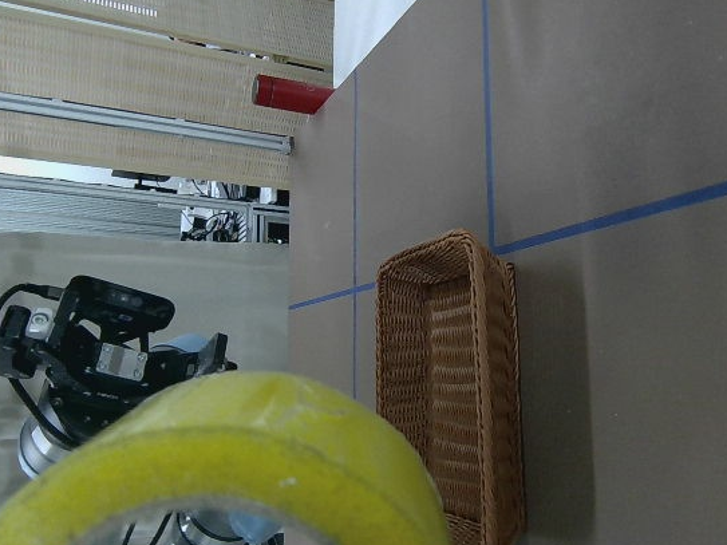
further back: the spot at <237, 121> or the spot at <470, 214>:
spot at <237, 121>
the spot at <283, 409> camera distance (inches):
4.3
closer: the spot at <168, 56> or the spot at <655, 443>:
spot at <655, 443>
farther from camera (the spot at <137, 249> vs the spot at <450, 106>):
spot at <137, 249>
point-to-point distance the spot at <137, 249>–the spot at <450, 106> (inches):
51.9
